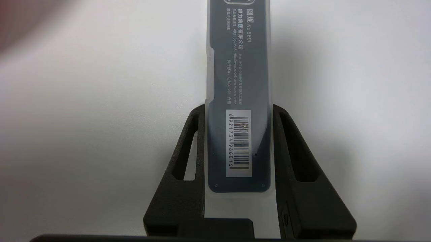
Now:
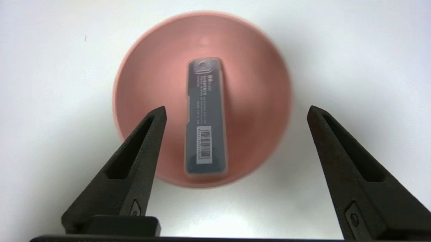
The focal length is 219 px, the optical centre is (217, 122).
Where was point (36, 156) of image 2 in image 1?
out of view
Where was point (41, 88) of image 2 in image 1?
out of view
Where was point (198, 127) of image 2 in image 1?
moved
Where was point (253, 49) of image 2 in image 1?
out of view
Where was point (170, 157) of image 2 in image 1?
out of view
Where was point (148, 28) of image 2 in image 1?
out of view
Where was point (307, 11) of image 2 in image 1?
out of view
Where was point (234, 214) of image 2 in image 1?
out of view
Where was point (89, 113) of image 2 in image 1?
out of view
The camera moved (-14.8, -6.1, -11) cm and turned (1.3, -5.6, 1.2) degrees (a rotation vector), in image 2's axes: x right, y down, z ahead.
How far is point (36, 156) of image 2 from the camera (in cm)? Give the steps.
Match in image 1: out of view, so can't triangulate
Depth by eye ≈ 25.7 cm
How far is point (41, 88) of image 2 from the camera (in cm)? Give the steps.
Match in image 1: out of view, so can't triangulate
Depth by eye ≈ 27.0 cm
